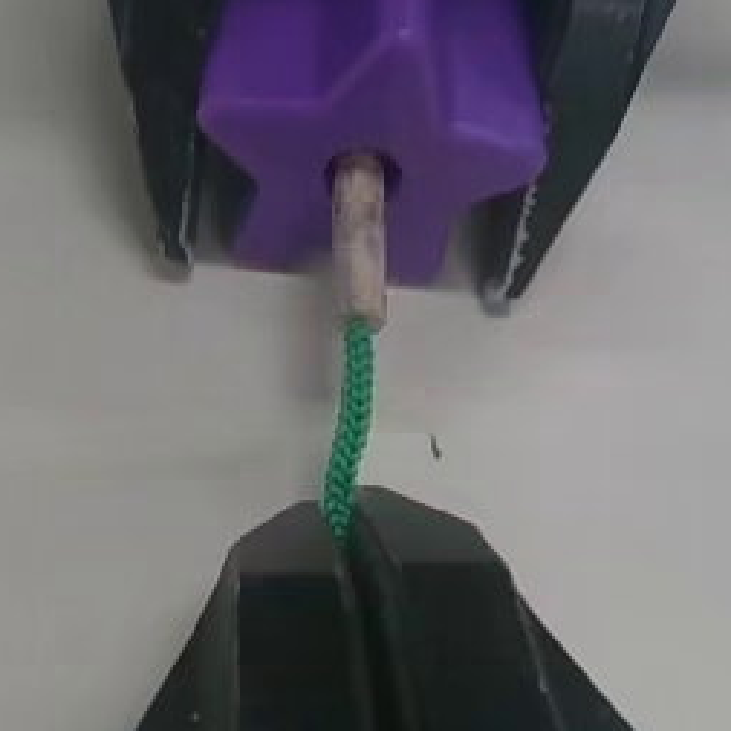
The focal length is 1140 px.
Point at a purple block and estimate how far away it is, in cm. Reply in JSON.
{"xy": [377, 99], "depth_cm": 9.5}
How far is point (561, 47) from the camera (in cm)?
9.9
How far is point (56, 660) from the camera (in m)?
0.091
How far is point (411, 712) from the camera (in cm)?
6.7
